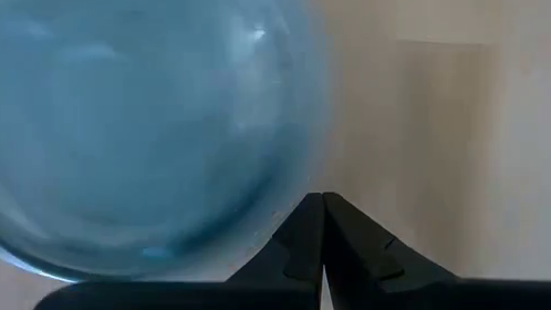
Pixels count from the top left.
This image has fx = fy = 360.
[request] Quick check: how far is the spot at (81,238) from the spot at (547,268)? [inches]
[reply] approx 6.1 in
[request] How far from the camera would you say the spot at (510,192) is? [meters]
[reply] 0.119 m or so.
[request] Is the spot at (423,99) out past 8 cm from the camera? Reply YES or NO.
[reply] YES
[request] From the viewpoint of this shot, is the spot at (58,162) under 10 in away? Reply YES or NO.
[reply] YES
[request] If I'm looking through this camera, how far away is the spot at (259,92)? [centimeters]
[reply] Estimated at 11.6 cm.
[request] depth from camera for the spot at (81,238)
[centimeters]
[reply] I'd estimate 11.3 cm.
